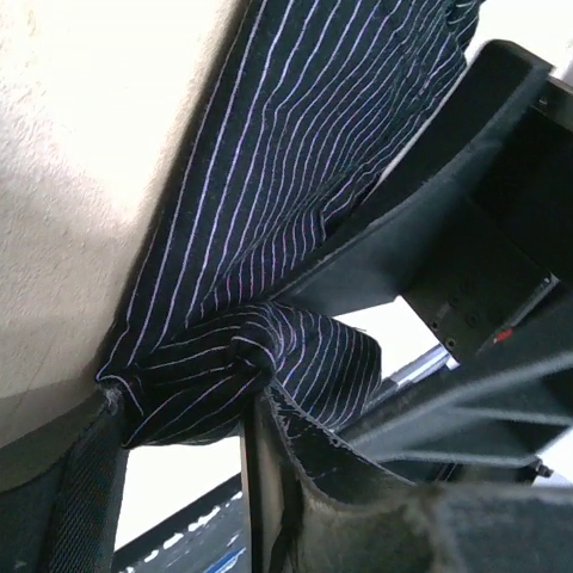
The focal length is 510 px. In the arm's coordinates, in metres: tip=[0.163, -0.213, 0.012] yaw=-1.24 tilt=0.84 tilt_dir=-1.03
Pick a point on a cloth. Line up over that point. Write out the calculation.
Cloth: pixel (339, 72)
Spot straight below the gripper: (195, 378)
Error right in the image ≈ 0.060 m
Error up in the image ≈ 0.073 m
Image right, in the arm's axes = (cos(yaw), sin(yaw)) = (cos(-1.24), sin(-1.24)) = (0.325, -0.946)
Image up, in the arm's axes = (-sin(yaw), cos(yaw)) = (0.946, 0.325)
Move = error right · image right + error up · image up = 0.060 · (0.325, -0.946) + 0.073 · (0.946, 0.325) = (0.089, -0.033) m
New position = tip + move = (0.163, -0.213) + (0.089, -0.033) = (0.252, -0.246) m
Distance to move = √(0.089² + (-0.033)²) = 0.095 m
Lined up before the move (within 0.02 m)? 0.095 ≥ 0.02, so no
